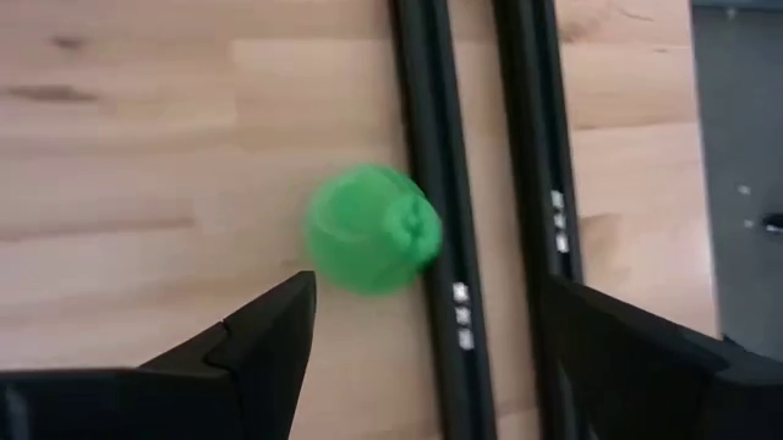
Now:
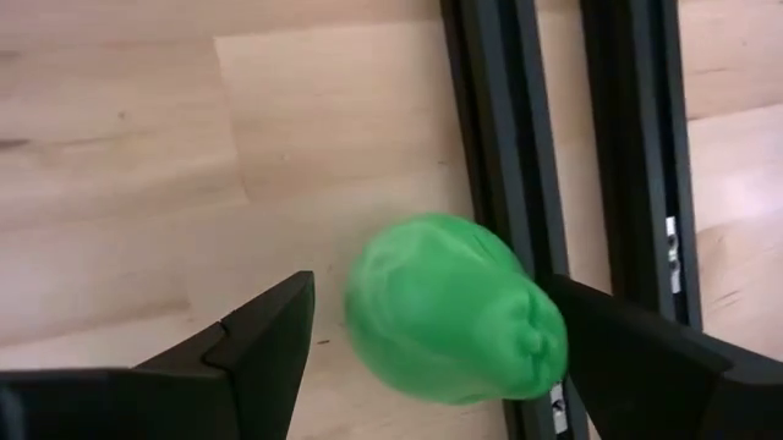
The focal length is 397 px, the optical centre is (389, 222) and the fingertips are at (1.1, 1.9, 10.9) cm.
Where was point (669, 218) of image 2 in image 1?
[554, 191]
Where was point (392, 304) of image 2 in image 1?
[333, 209]
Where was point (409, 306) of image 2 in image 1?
[344, 210]
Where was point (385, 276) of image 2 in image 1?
[332, 194]
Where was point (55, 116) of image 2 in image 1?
[110, 82]
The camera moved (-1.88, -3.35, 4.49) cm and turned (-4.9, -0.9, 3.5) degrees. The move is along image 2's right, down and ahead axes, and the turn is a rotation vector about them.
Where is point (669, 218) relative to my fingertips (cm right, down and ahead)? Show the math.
In image 1: (554, 191)
Lens distortion: small
Corrected for the turn = (554, 191) rotated by (4.9, 0.9, -3.5) degrees = (560, 146)
Parallax in x = 560 - 669 = -109 px
Pixels from centre = 560 - 389 = 171 px
Depth = (focal length * move right - pixels from centre * move ahead) / parallax = (397 * (-1.88) - 171 * 4.49) / (-109) = (-746.36 - 767.79) / (-109) = -1514.15 / (-109) = 13.9 cm
Right of the camera ~ 10.0 cm
Down from the camera ~ -0.1 cm
From the fingertips = (right, down, depth) - fingertips = (10.0, -0.1, 13.9) - (1.1, 1.9, 10.9) = (8.9, -2.0, 3.0) cm
Between the fingers? no
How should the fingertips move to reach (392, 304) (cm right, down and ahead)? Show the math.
In image 1: (333, 209)
Lens distortion: small
Corrected for the turn = (333, 209) rotated by (4.9, 0.9, -3.5) degrees = (337, 178)
Parallax in y = 178 - 304 = -126 px
Pixels from centre = 178 - 222 = -44 px
Depth = (focal length * move down - pixels from centre * move ahead) / parallax = (397 * (-3.35) - (-44) * 4.49) / (-126) = (-1329.95 - (-197.56)) / (-126) = -1132.39 / (-126) = 9.0 cm
Right of the camera = (x - centre x) * depth / focal length = (392 - 389) * 9.0 / 397 = 0.1 cm
Down from the camera = (y - centre y) * depth / focal length = (304 - 222) * 9.0 / 397 = 1.9 cm
From the fingertips = (right, down, depth) - fingertips = (0.1, 1.9, 9.0) - (1.1, 1.9, 10.9) = (-1.0, 0.0, -1.9) cm
Between the fingers? yes
